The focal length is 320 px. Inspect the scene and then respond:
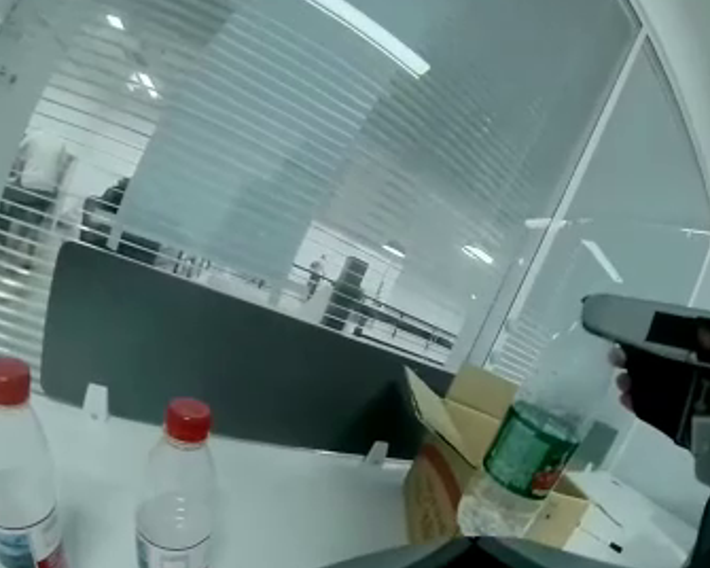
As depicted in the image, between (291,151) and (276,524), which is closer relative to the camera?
(276,524)

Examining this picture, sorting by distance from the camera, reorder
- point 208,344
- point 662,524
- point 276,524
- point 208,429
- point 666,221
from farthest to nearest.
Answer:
point 666,221, point 662,524, point 208,344, point 276,524, point 208,429

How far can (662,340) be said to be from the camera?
0.419 feet

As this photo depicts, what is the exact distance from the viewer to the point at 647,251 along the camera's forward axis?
93.8cm

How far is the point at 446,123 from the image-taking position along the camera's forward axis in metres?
0.674

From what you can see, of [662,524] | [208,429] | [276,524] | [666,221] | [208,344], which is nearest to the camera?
[208,429]

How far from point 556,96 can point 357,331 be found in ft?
2.608

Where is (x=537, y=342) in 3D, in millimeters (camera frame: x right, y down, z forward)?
(517, 151, 811)

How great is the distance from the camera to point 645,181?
0.877 meters

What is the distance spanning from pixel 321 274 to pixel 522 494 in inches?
21.49

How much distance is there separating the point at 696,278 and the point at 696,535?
4.550ft

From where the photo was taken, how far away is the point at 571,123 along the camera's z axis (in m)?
0.754

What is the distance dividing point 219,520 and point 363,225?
21.81 inches

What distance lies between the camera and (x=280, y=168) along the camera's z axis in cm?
61.5

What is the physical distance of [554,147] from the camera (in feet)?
2.449

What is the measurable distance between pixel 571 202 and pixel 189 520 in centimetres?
101.2

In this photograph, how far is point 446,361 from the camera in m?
0.755

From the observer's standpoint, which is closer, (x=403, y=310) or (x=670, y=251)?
(x=403, y=310)

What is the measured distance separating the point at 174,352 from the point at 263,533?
30.7 centimetres

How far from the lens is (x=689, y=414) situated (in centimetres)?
12.2

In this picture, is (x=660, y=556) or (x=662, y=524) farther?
(x=662, y=524)

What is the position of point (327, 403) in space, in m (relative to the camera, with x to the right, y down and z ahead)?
(-0.061, 0.225, 0.606)

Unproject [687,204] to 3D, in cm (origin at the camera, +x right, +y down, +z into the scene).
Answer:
(144.9, -50.2, 99.8)
